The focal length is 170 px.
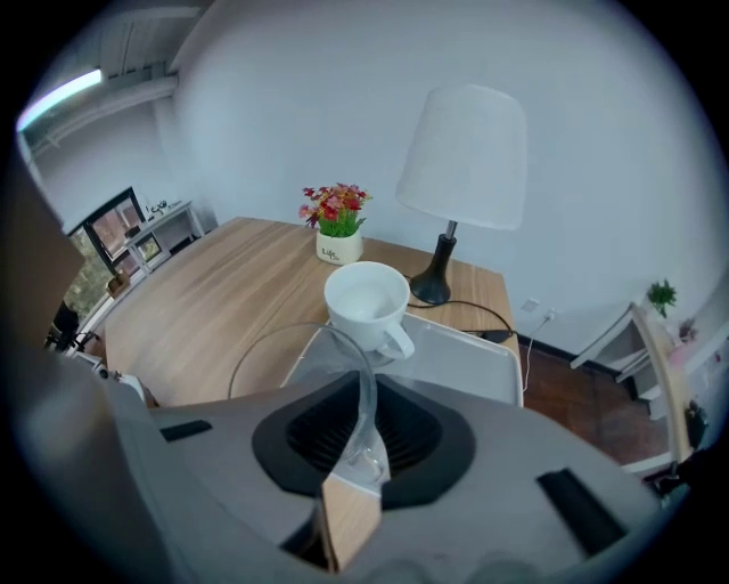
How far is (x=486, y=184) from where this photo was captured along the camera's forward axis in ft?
0.47

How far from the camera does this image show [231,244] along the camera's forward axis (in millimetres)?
535

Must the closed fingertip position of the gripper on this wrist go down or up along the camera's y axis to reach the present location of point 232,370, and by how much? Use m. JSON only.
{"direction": "down", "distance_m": 0.086}

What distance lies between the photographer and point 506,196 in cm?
14.5

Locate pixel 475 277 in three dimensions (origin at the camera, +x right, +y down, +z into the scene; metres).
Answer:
(0.284, -0.030, 0.402)

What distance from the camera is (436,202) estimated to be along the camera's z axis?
18.0 centimetres

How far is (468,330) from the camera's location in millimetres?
293

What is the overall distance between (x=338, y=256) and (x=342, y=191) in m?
0.15

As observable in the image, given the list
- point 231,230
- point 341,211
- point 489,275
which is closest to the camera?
point 341,211

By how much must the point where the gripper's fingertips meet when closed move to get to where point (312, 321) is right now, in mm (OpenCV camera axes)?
(-95, 8, 209)

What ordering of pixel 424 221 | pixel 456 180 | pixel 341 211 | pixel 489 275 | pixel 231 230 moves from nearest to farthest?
pixel 456 180, pixel 341 211, pixel 489 275, pixel 231 230, pixel 424 221

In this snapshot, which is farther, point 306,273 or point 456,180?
point 306,273

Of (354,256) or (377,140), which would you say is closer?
(354,256)

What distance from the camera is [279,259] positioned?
458 mm

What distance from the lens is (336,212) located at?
1.099ft

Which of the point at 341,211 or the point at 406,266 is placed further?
the point at 406,266

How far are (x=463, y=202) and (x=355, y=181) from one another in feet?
2.81

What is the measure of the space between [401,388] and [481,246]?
91.8cm

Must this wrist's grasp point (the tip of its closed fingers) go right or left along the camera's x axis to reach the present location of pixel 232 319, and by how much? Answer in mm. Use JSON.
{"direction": "left", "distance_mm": 275}

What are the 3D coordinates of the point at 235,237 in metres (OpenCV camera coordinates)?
(-0.525, -0.206, 0.574)

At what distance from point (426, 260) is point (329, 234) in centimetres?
27.2

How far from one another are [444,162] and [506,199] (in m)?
0.08

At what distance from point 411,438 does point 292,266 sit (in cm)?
45.1

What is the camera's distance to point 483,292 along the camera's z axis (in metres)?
0.36

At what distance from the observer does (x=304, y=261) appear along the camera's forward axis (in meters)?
0.45

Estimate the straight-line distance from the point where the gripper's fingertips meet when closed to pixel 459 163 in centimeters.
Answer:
22.1

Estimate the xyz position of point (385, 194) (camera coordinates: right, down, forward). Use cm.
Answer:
(10.0, -49.4, 82.3)
